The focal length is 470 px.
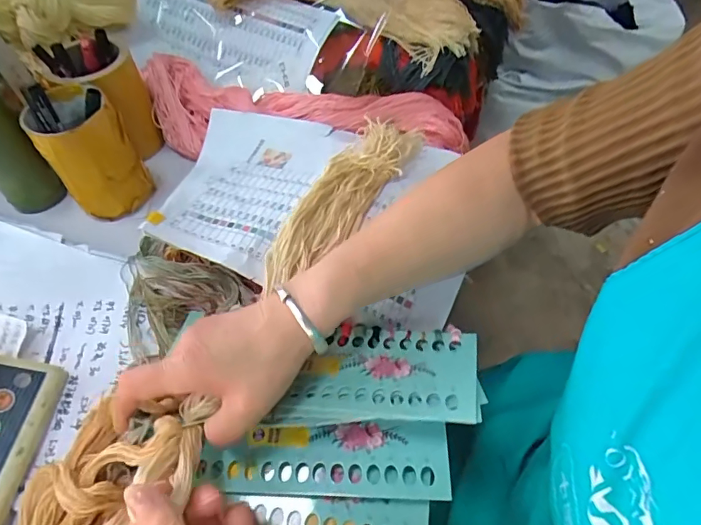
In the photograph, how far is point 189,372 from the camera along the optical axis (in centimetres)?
30.7

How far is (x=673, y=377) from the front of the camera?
0.694 ft

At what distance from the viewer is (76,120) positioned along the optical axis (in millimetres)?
494

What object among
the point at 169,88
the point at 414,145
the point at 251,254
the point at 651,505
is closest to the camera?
the point at 651,505

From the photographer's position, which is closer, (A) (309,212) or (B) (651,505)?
(B) (651,505)

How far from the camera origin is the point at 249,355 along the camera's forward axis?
312mm

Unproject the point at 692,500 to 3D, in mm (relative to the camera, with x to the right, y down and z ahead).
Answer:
(132, 92, 187)

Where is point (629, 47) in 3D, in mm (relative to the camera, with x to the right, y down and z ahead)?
(606, -467, 1019)

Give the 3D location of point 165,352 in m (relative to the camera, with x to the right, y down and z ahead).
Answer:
(-0.165, 0.080, 0.411)

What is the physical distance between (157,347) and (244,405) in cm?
15.0

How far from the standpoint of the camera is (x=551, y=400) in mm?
452

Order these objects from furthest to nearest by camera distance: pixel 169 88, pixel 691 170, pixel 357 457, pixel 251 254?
pixel 169 88 > pixel 251 254 > pixel 357 457 > pixel 691 170

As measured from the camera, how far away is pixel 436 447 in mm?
348

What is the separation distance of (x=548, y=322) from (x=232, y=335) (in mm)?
1078

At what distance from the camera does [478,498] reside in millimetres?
469

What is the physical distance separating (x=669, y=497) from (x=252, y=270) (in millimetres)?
311

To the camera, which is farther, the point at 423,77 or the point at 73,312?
the point at 423,77

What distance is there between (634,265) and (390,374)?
0.177 meters

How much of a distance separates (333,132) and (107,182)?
0.252m

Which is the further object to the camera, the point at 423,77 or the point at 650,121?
the point at 423,77

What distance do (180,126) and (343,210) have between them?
0.869 feet

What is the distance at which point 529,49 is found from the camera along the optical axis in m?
1.040

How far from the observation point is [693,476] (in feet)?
0.622
